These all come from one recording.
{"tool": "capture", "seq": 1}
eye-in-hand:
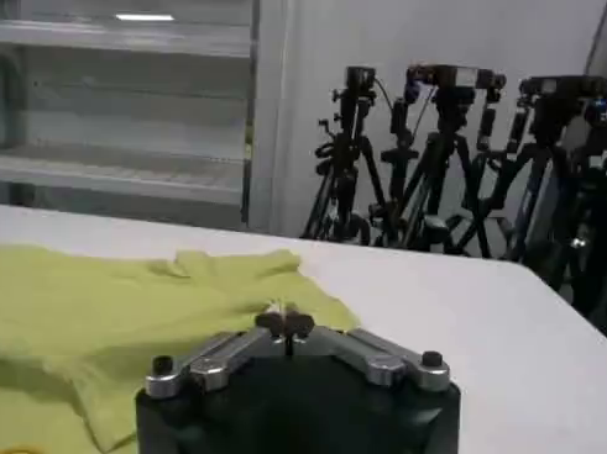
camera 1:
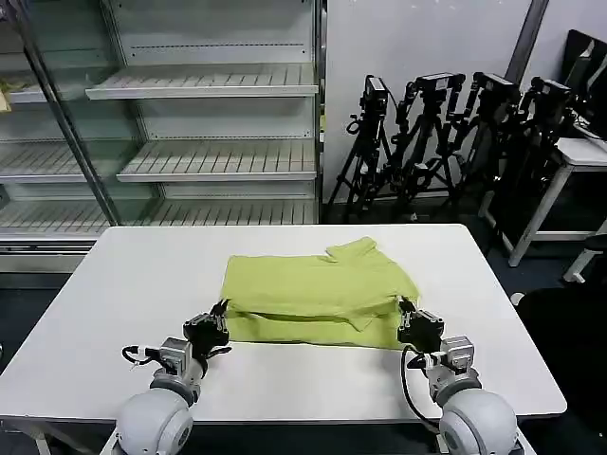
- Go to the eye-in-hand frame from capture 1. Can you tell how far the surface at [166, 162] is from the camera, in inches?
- 51.7 in
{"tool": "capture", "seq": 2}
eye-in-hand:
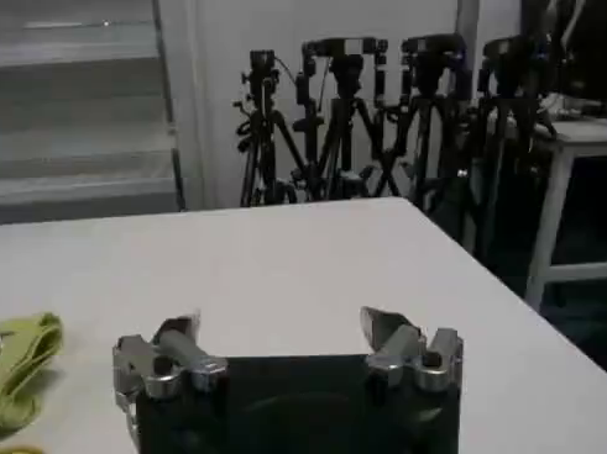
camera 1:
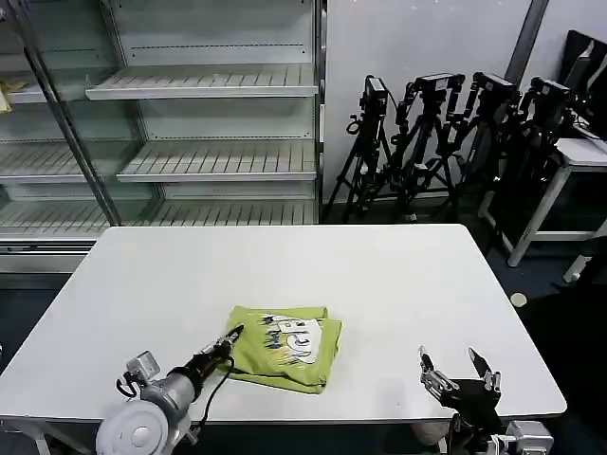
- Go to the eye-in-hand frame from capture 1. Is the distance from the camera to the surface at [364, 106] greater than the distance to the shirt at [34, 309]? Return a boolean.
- True
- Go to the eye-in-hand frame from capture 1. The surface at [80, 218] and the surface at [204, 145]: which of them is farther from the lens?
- The surface at [204, 145]
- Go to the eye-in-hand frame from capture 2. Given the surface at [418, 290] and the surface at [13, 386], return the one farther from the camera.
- The surface at [418, 290]
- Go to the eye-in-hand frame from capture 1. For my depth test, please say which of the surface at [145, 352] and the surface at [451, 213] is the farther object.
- The surface at [451, 213]
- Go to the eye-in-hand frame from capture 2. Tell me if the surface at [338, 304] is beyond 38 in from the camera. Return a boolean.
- False
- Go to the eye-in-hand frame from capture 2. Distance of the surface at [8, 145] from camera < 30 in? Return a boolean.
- False
